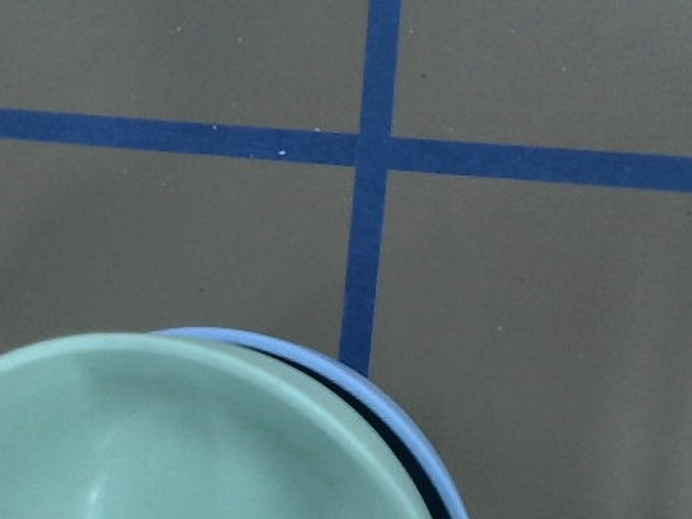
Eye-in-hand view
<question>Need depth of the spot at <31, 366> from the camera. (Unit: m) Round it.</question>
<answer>0.18m</answer>
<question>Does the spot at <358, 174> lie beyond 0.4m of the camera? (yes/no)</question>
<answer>no</answer>
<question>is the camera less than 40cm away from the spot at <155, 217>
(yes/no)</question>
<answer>yes</answer>
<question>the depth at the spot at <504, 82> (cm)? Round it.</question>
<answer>20cm</answer>
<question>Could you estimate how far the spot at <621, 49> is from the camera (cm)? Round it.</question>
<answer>20cm</answer>
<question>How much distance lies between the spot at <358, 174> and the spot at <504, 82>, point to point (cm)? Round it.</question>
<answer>5cm</answer>
